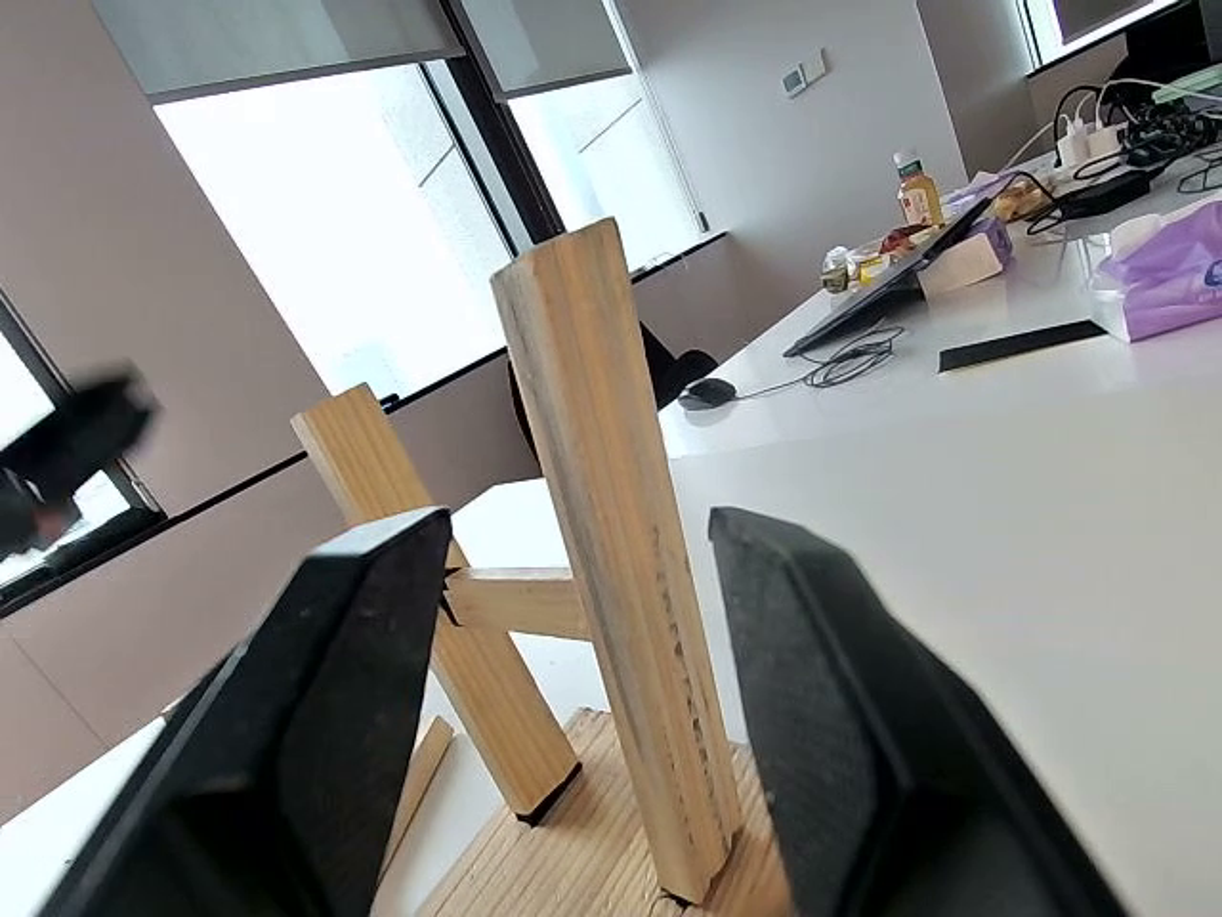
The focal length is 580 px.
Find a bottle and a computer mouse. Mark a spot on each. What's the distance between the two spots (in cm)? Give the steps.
Bottle: pixel (919, 191), depth ~ 112.7 cm
Computer mouse: pixel (711, 392), depth ~ 86.7 cm
Offset across the image ~ 62.8 cm
Depth offset = 112.7 - 86.7 = 26.0 cm
Straight-line distance = sqrt(offset across the image**2 + depth offset**2) = sqrt(62.8**2 + 26.0**2) = 68.0 cm
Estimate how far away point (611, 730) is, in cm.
29.7
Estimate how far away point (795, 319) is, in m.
1.173
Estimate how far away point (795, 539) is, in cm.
8.1
